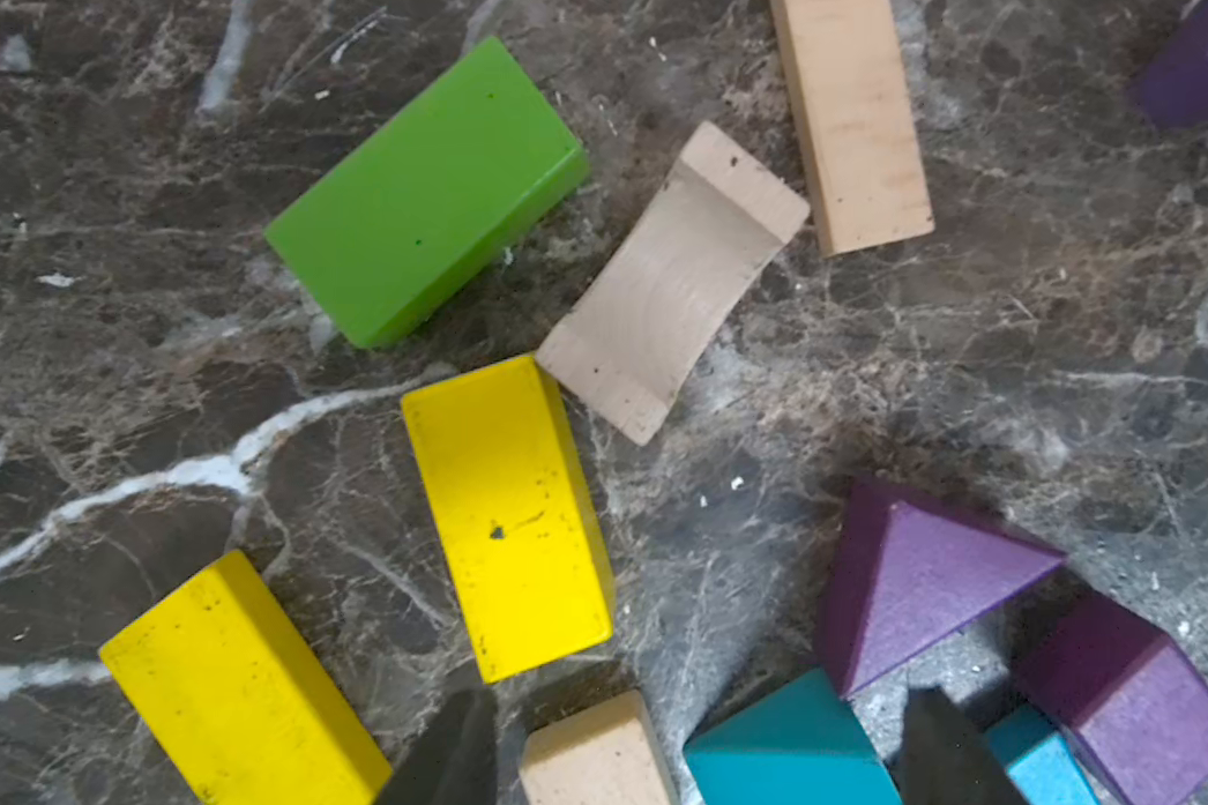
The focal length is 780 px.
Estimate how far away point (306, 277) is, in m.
0.16
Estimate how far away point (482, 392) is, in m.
0.16
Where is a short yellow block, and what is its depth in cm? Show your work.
Location: (511, 521)
Edges: (472, 372), (557, 660)
Apparent size = √((557 − 472)² + (660 − 372)²) = 300 px
Actual size ≈ 5.8 cm
Depth = focal length × actual size / apparent size = 780 × 5.8 / 300 = 15.1 cm
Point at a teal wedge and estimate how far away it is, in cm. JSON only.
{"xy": [796, 783], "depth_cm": 16.4}
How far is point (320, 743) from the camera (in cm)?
16.9
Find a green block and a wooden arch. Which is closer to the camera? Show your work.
Green block: at (424, 188), depth ≈ 15.8 cm
Wooden arch: at (672, 287), depth ≈ 18.0 cm
Comparison: 15.8 < 18.0
Closer: green block
